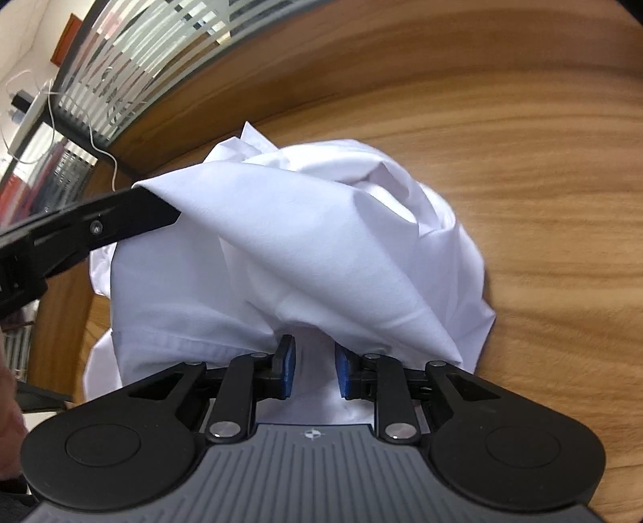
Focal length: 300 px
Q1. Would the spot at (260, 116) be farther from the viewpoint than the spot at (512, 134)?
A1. yes

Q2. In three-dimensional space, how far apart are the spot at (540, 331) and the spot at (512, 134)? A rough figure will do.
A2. 185mm

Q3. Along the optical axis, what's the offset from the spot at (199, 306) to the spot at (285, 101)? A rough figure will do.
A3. 296mm

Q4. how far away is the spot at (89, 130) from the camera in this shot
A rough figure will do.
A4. 491mm

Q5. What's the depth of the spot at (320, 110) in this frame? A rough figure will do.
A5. 370mm

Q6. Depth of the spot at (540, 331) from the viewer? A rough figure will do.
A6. 157mm

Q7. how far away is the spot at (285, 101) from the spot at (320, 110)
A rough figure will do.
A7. 72mm

